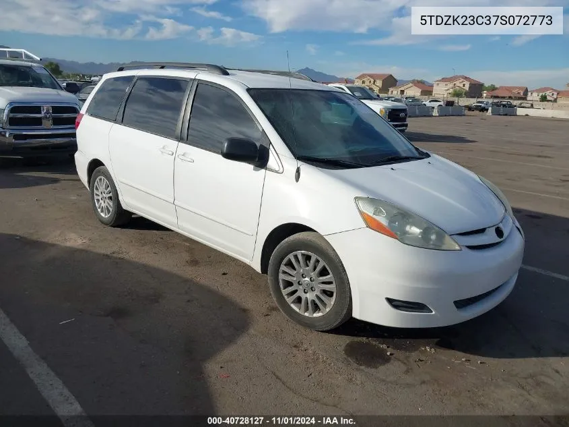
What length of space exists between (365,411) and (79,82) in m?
18.0

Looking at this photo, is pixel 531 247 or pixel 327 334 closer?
pixel 327 334

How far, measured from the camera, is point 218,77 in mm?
4309

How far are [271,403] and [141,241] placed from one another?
3024 millimetres

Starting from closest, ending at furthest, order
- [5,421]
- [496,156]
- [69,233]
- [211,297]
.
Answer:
[5,421]
[211,297]
[69,233]
[496,156]

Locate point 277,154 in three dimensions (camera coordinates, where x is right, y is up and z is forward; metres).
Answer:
(-0.05, 0.46, 3.66)

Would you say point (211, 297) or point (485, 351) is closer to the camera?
point (485, 351)

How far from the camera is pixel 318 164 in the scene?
3609mm

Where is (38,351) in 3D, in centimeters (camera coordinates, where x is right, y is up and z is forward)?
(-163, -92, 312)

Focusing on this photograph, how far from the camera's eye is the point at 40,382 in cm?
281

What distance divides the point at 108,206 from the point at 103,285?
5.45ft

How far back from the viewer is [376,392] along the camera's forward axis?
2.88 metres

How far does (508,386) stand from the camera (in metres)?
2.99

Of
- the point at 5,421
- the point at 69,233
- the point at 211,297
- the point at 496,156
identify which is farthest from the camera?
the point at 496,156

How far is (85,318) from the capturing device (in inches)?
141

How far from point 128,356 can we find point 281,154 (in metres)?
1.81

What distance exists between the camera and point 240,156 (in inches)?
142

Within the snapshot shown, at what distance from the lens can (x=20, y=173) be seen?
8.66 meters

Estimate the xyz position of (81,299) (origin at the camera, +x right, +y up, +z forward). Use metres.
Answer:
(-1.66, -0.71, 3.86)

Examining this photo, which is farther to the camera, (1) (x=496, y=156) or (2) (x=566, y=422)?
(1) (x=496, y=156)

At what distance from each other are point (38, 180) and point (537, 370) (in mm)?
7912

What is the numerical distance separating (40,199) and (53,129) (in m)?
2.78

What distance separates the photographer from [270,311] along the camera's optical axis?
3832 mm
